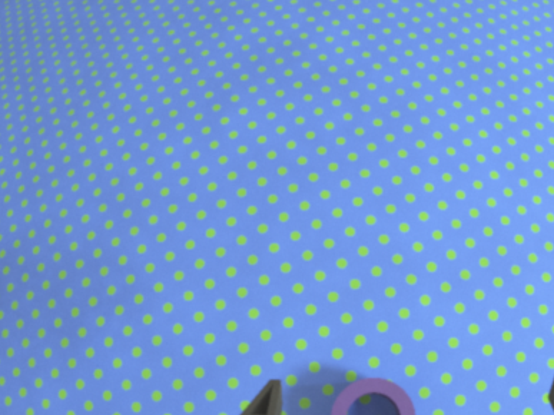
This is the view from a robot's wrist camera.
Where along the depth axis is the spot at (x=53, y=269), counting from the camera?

33.7 cm

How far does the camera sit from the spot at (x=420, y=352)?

27.5 cm

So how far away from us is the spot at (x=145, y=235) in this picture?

33.8 cm

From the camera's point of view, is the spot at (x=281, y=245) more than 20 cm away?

yes

